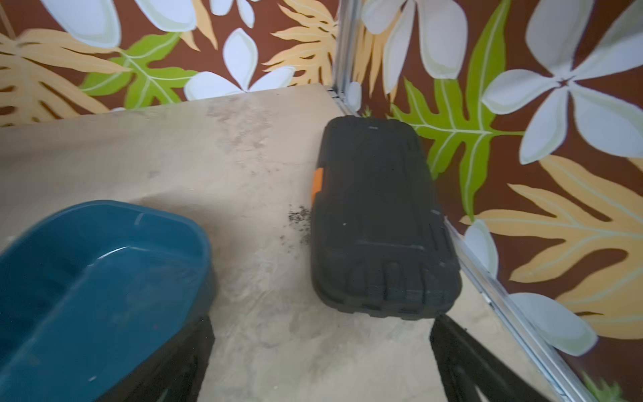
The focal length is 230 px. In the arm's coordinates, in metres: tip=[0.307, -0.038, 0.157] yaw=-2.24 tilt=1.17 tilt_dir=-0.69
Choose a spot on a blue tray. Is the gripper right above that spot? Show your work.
Blue tray: pixel (105, 274)
Where the gripper would land: (313, 370)
Offset right in the picture ≈ -0.222 m
Offset up in the picture ≈ 0.073 m
Picture right, in the arm's axes = (cos(yaw), sin(yaw)) = (cos(-2.24), sin(-2.24)) = (-0.620, -0.784)
Picture up, in the arm's axes = (-sin(yaw), cos(yaw)) = (0.784, -0.620)
Move = offset right × picture right + offset up × picture up = -0.222 × (-0.620, -0.784) + 0.073 × (0.784, -0.620) = (0.195, 0.129) m
Target = tip + move = (0.307, -0.038) + (0.195, 0.129) = (0.502, 0.091) m
Distance to move = √(0.195² + 0.129²) = 0.234 m
Lined up (within 0.02 m)? 0.234 ≥ 0.02, so no
